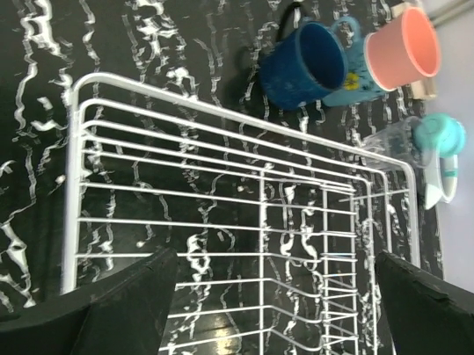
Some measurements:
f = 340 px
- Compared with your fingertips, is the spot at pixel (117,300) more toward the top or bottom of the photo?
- The spot at pixel (117,300) is nearer the bottom of the photo than the fingertips.
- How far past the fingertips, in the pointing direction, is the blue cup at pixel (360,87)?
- Estimated 35.6 centimetres.
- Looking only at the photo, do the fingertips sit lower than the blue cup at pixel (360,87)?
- Yes.
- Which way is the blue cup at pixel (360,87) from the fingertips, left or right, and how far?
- Around 10.7 centimetres right.
